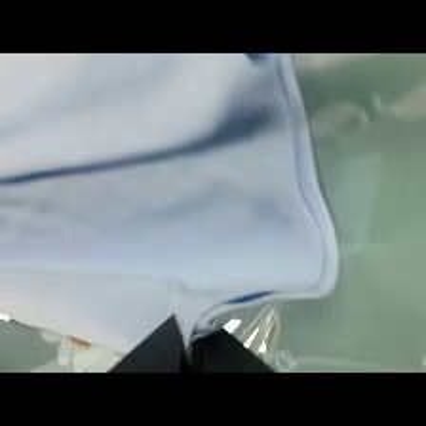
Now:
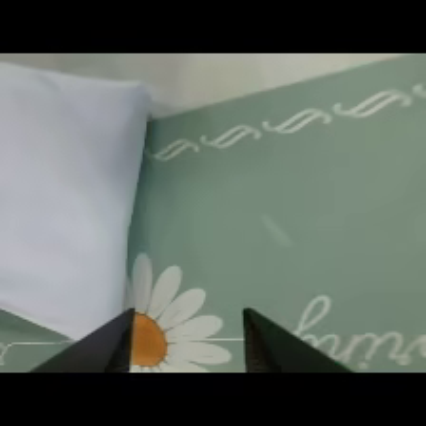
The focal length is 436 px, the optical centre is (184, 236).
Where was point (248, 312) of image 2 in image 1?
on the gripper
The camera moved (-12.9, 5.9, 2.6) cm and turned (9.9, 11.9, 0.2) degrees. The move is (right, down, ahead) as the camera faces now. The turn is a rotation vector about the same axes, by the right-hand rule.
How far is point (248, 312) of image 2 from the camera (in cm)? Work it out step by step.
Match in image 1: it moves with the camera, so can't triangulate
Depth by eye ≈ 19.0 cm
